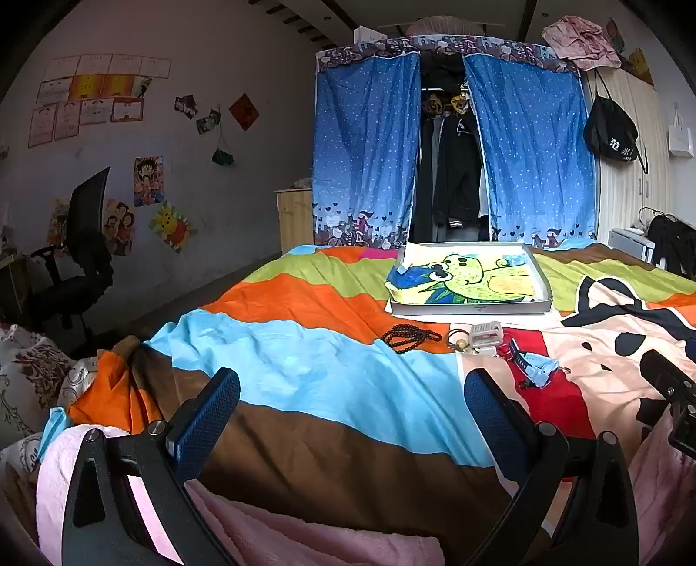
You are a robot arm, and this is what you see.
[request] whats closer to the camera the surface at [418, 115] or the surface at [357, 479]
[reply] the surface at [357, 479]
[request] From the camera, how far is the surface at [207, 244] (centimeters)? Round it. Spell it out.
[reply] two hundred two centimetres
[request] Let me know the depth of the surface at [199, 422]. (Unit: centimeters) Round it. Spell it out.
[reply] seven centimetres
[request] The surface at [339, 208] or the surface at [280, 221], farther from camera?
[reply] the surface at [280, 221]
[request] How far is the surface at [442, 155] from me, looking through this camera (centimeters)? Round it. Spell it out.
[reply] one hundred eighteen centimetres
